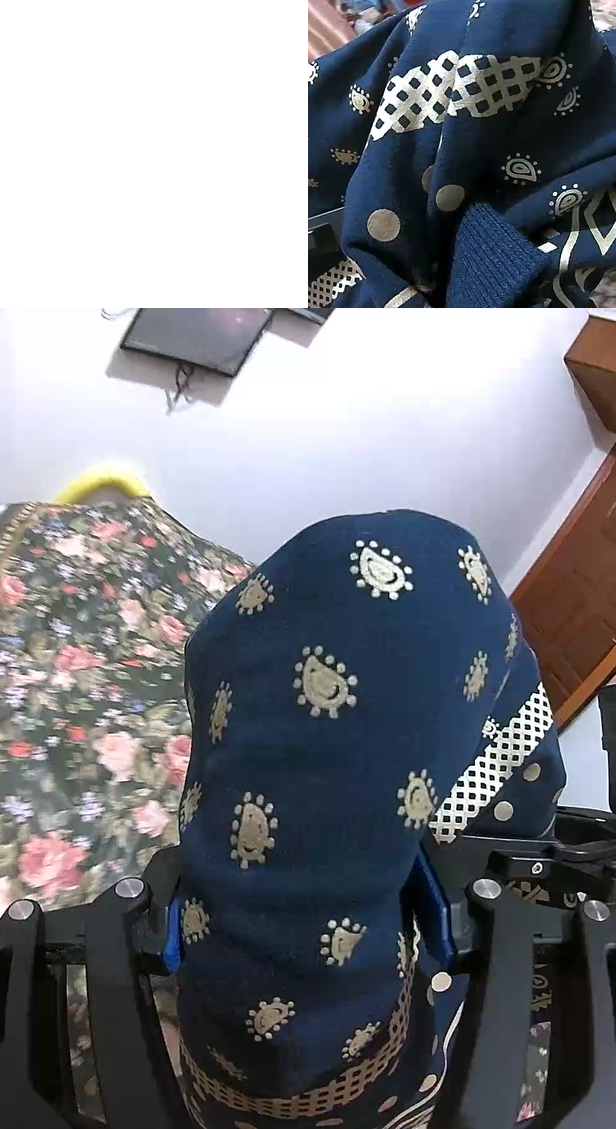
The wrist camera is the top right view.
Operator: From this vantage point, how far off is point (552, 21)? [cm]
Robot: approximately 7.0 cm
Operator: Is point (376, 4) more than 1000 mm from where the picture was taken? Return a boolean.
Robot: true
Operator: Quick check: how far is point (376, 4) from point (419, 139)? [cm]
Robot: approximately 183.7 cm
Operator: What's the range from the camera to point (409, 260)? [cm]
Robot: approximately 8.0 cm
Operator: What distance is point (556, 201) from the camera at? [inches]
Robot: approximately 3.3 in
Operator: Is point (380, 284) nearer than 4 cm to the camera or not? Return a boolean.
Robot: false
